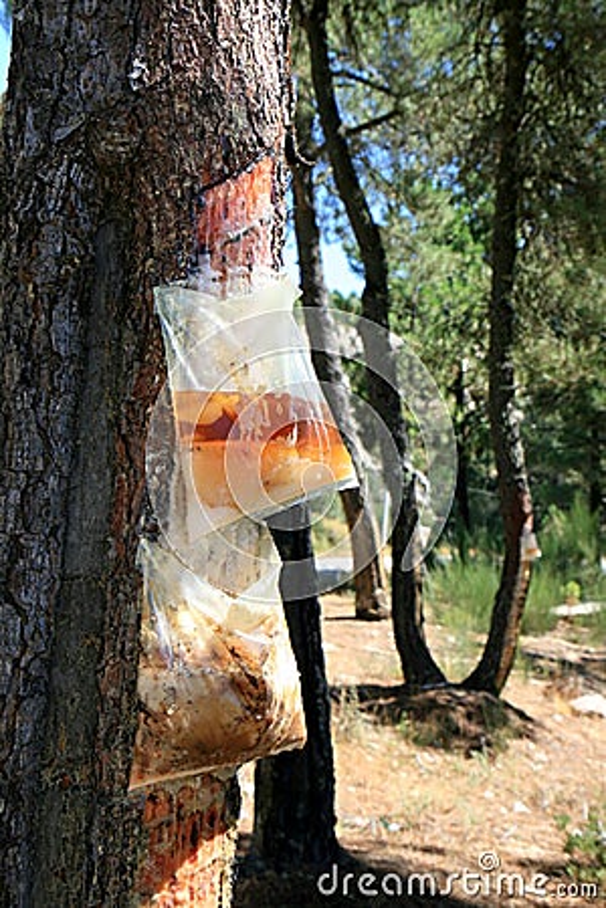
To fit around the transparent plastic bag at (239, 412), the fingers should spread 0.2 m.
